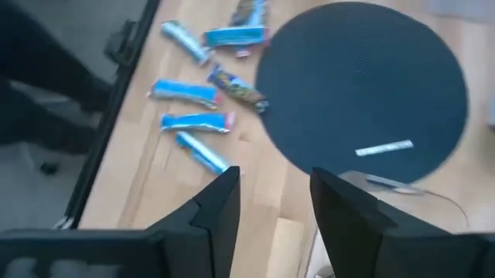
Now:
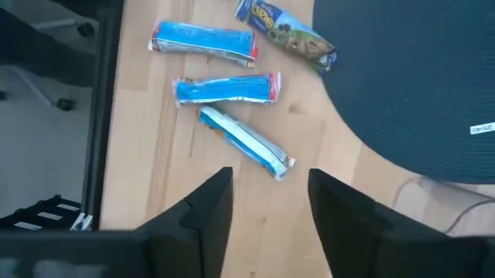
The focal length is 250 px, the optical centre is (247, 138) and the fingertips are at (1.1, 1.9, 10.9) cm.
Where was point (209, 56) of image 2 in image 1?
[187, 102]
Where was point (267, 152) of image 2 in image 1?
[222, 165]
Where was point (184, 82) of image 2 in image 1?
[167, 115]
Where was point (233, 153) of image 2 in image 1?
[197, 166]
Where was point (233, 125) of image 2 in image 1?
[199, 144]
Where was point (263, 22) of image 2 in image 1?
[223, 82]
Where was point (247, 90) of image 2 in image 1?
[209, 121]
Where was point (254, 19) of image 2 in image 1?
[218, 80]
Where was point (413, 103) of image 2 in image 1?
[319, 134]
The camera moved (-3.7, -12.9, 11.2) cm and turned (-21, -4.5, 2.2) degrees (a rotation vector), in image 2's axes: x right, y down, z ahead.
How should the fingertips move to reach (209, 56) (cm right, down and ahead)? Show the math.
Match in image 1: (187, 102)
Lens distortion: small
Without the rotation = (187, 102) rotated by (21, 4.5, -2.2) degrees = (198, 2)
Shift in y = 2 − 56 = -54 px
Pixels from centre = 2 − 138 = -136 px
Depth = (focal length × move down − pixels from centre × move ahead) ÷ shift = (250 × (-12.9) − (-136) × 11.2) ÷ (-54) = (-3225 − (-1523.2)) ÷ (-54) = -1701.8 ÷ (-54) = 31.5 cm
Right of the camera = (x − centre x) × depth ÷ focal length = (209 − 247) × 31.5 ÷ 250 = -4.8 cm
Down from the camera = (y − centre y) × depth ÷ focal length = (56 − 138) × 31.5 ÷ 250 = -10.3 cm
Offset = (right, down, depth) − fingertips = (-4.8, -10.3, 31.5) − (1.1, 1.9, 10.9) = (-5.9, -12.2, 20.6) cm
Between the fingers? no
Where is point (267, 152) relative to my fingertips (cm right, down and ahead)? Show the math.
Match in image 1: (222, 165)
Lens distortion: small
Without the rotation = (222, 165) rotated by (21, 4.5, -2.2) degrees = (241, 72)
Shift in y = 72 − 152 = -80 px
Pixels from centre = 72 − 138 = -66 px
Depth = (focal length × move down − pixels from centre × move ahead) ÷ shift = (250 × (-12.9) − (-66) × 11.2) ÷ (-80) = (-3225 − (-739.2)) ÷ (-80) = -2485.8 ÷ (-80) = 31.1 cm
Right of the camera = (x − centre x) × depth ÷ focal length = (267 − 247) × 31.1 ÷ 250 = 2.5 cm
Down from the camera = (y − centre y) × depth ÷ focal length = (152 − 138) × 31.1 ÷ 250 = 1.7 cm
Offset = (right, down, depth) − fingertips = (2.5, 1.7, 31.1) − (1.1, 1.9, 10.9) = (1.4, -0.2, 20.2) cm
Between the fingers? no
